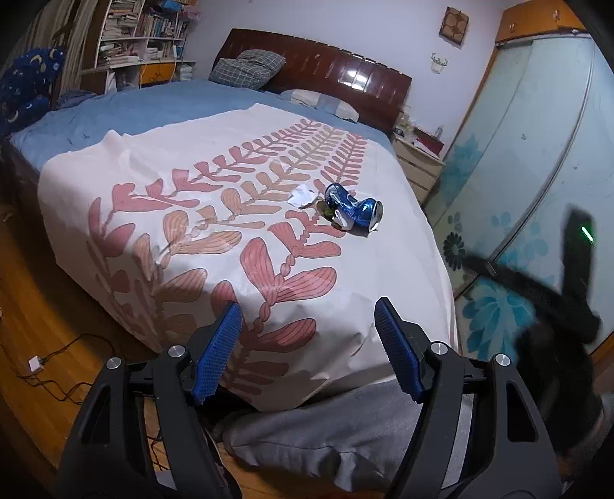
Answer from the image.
Q1. Please give distance of the spot at (x=451, y=252) from the spot at (x=282, y=430). (in feet)
A1. Straight line: 4.9 ft.

Q2. The spot at (x=451, y=252) or the spot at (x=225, y=172): which one is farther away from the camera?
A2. The spot at (x=451, y=252), by depth.

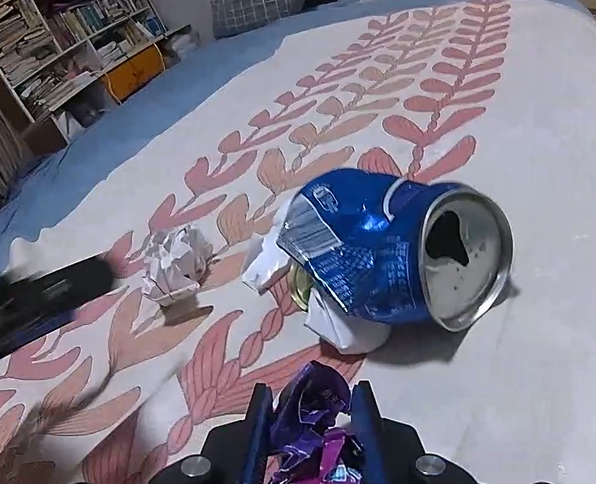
Q3. Please give distance of the spot at (x=491, y=24) from the spot at (x=472, y=17). (in feet)
A3. Straight line: 0.3 ft.

Q4. The spot at (x=246, y=271) or the spot at (x=285, y=86): which one is farther away from the camera?
A4. The spot at (x=285, y=86), by depth.

